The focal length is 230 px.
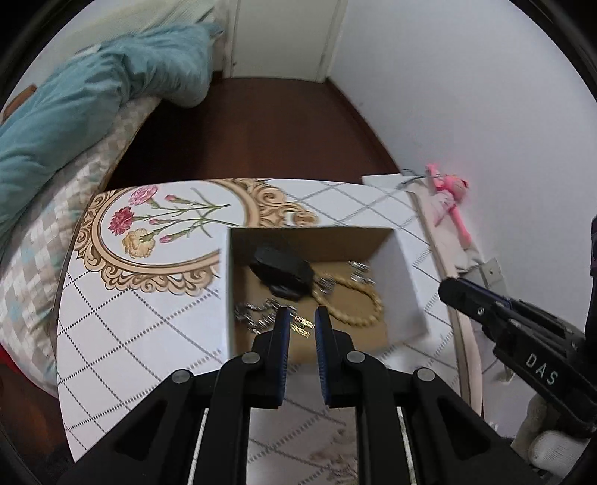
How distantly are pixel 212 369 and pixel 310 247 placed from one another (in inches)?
6.43

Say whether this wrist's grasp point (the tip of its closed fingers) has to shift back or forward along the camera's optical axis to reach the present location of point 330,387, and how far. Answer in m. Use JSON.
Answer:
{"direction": "back", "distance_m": 0.065}

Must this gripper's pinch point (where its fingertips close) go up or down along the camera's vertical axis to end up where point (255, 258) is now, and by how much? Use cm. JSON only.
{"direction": "up", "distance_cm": 3.1}

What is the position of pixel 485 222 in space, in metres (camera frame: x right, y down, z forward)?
(0.639, -0.110, 0.598)

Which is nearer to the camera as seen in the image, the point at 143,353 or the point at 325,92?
the point at 143,353

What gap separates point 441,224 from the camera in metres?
0.72

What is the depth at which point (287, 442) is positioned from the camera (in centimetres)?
17.1

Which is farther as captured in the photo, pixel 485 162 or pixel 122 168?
pixel 122 168

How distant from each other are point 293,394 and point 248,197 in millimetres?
252

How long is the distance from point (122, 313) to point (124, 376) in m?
0.07

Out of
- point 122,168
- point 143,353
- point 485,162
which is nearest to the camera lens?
point 143,353

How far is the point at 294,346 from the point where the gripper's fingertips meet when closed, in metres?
0.11

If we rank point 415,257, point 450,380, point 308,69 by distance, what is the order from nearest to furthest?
point 450,380 < point 415,257 < point 308,69

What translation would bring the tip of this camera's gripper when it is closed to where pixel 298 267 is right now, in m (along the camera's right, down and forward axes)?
(-0.002, -0.022, 0.082)

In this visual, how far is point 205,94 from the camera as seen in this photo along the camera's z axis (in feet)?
3.30

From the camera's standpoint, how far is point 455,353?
24.8 centimetres

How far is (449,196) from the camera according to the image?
2.186ft

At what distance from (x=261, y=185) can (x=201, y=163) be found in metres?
0.78

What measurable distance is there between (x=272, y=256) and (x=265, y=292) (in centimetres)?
5.6

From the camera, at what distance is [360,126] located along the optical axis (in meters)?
1.33

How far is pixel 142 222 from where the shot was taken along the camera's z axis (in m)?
0.26

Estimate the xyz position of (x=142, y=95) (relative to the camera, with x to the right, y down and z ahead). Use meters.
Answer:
(-0.458, -0.458, 0.423)

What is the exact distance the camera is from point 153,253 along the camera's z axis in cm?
23.9

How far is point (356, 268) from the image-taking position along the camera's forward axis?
0.917 feet

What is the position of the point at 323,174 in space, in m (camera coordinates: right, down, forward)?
(0.105, -0.366, 1.017)

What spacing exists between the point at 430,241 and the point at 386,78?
1180 millimetres
